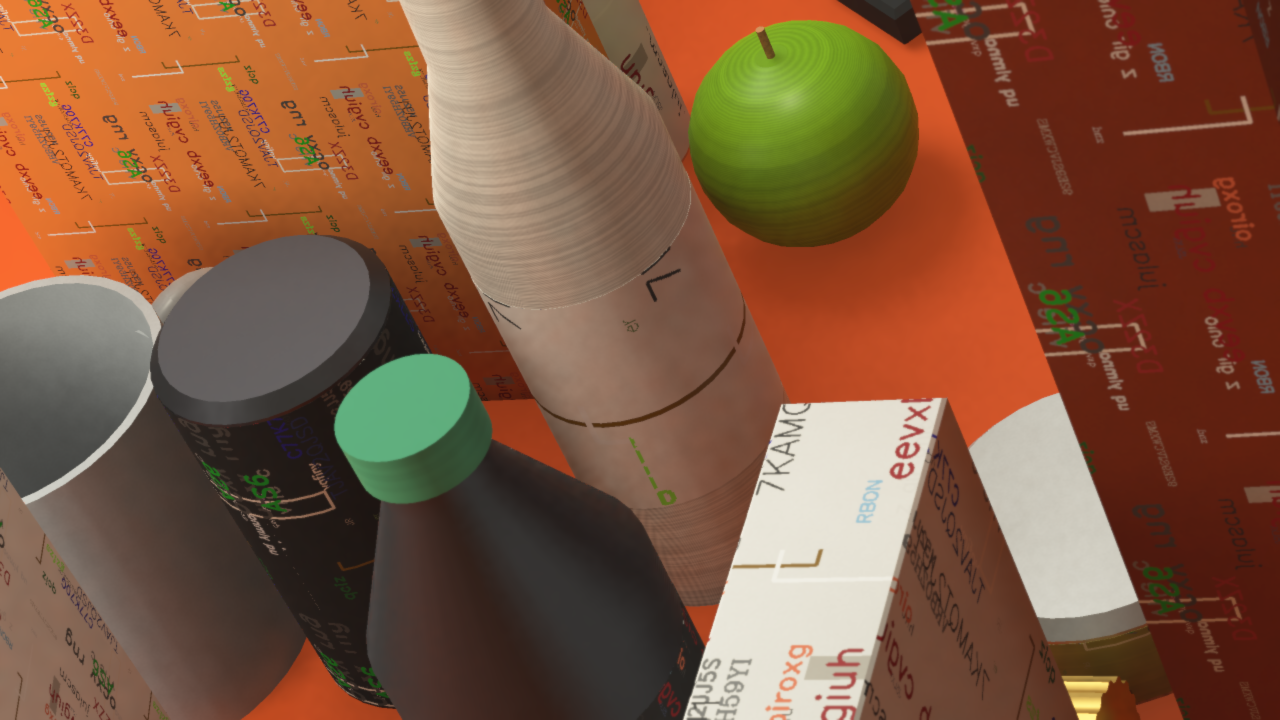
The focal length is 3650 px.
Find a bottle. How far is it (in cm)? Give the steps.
Pixel: (504, 569)
Edges: (374, 562), (641, 523)
Size in the image = √((641 - 374)² + (562 - 523)²) = 270 px
Physical size ≈ 5.9 cm
Distance = focal length · physical size / size in the image = 3650 · 5.9 / 270 = 79.8 cm
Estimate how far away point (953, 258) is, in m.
1.031
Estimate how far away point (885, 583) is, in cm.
70.6
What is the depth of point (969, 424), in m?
0.983
